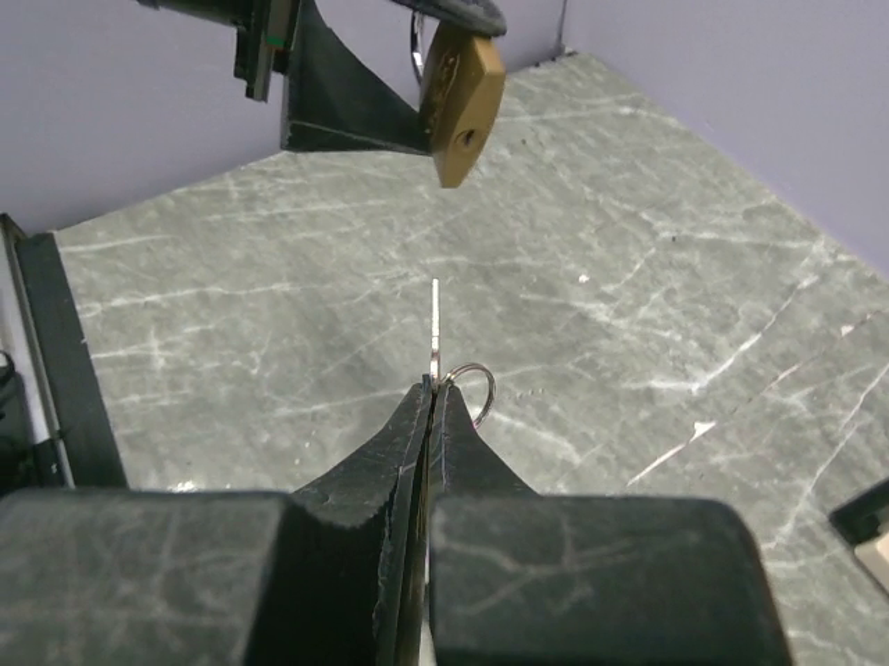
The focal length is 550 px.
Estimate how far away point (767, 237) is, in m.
0.580
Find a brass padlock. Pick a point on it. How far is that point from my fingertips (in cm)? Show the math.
Where the fingertips would meet: pixel (435, 397), depth ~ 14.9 cm
Brass padlock: pixel (464, 72), depth ~ 22.3 cm
Ahead = object depth - fingertip depth = 22.3 - 14.9 = 7.4 cm
Right of the fingertips ~ 0.9 cm
Down from the fingertips ~ -12.4 cm
Distance = sqrt(ahead**2 + right**2 + down**2) = sqrt(7.4**2 + 0.9**2 + (-12.4)**2) = 14.5 cm
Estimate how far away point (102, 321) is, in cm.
49.5
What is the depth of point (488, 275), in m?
0.539
